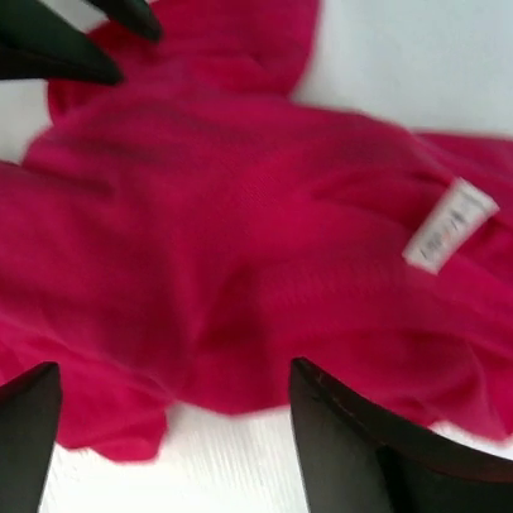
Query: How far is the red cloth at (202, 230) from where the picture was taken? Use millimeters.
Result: It's 187 mm away.
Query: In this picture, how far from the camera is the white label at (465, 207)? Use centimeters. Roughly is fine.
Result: The camera is 18 cm from the white label at (465, 207).
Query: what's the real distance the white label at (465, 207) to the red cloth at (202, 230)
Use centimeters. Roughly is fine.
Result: Around 10 cm.
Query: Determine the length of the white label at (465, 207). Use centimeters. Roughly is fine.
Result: Approximately 4 cm.
